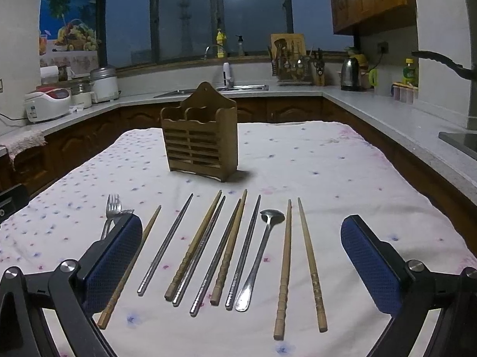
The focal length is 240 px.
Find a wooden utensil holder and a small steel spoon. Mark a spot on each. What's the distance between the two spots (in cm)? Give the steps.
Wooden utensil holder: at (199, 141), depth ≈ 45.6 cm
Small steel spoon: at (258, 252), depth ≈ 26.7 cm
Gap across the image ≈ 17.0 cm
Depth gap = 45.6 − 26.7 = 18.9 cm
Total distance = √(gap across the image² + depth gap²) = √(17.0² + 18.9²) = 25.4 cm
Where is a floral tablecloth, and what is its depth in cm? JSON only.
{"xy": [332, 167], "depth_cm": 47.6}
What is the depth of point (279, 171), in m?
0.478
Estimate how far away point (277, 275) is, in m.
0.229
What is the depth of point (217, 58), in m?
1.937
